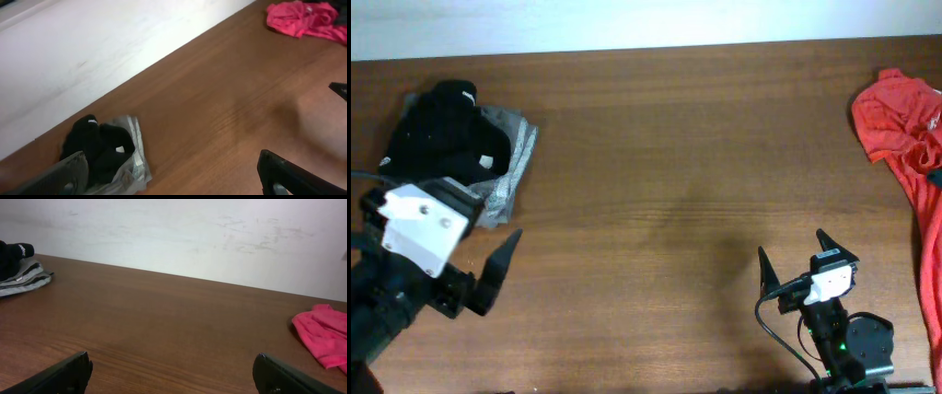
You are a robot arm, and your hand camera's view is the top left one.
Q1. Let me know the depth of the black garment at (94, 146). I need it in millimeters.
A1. Maybe 495mm.

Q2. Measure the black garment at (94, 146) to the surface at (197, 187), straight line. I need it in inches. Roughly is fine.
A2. ~12in

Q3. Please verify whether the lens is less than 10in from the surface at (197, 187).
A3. No

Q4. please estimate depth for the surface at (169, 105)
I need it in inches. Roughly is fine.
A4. 25in.

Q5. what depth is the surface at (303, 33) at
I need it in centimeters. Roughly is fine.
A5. The depth is 68cm.

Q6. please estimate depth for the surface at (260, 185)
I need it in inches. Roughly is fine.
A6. I'd estimate 17in.

